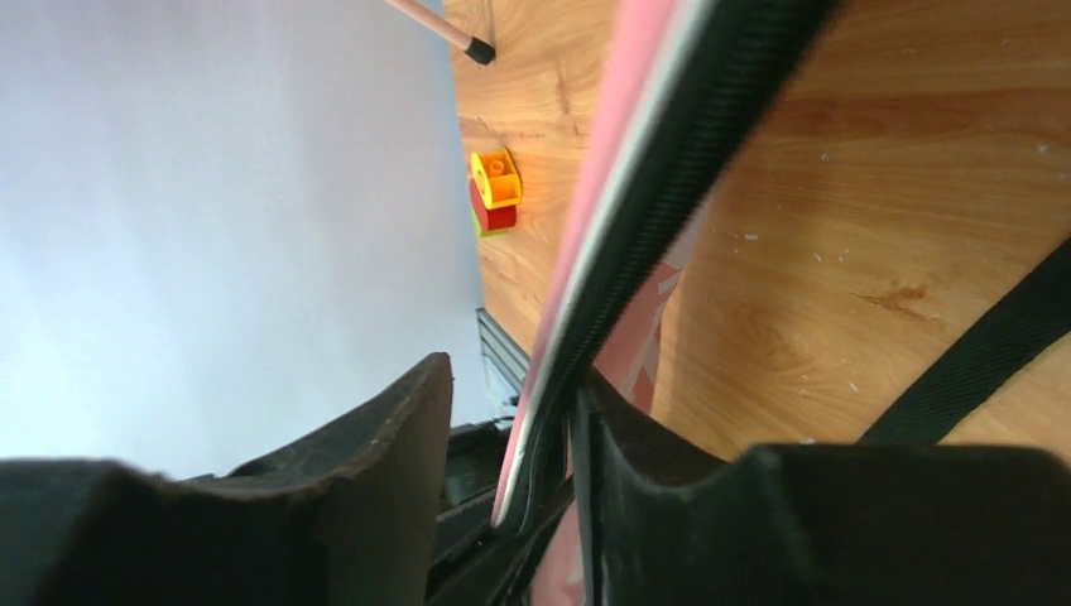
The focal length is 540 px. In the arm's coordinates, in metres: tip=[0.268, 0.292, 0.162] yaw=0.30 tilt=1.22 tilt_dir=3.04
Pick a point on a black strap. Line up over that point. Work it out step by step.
Black strap: at (1024, 325)
Going straight down, the gripper lands at: (887, 275)
Error right in the picture ≈ 0.043 m
Error up in the picture ≈ 0.003 m
Picture right, in the arm's axes = (cos(yaw), sin(yaw)) = (cos(0.30), sin(0.30)) = (0.955, 0.296)
Picture up, in the arm's axes = (-sin(yaw), cos(yaw)) = (-0.296, 0.955)
Move = error right × picture right + error up × picture up = 0.043 × (0.955, 0.296) + 0.003 × (-0.296, 0.955) = (0.040, 0.016) m
New position = tip + move = (0.268, 0.292) + (0.040, 0.016) = (0.308, 0.308) m
Length of the move = √(0.040² + 0.016²) = 0.043 m
Lined up to begin with (within 0.02 m)? 0.043 ≥ 0.02, so no
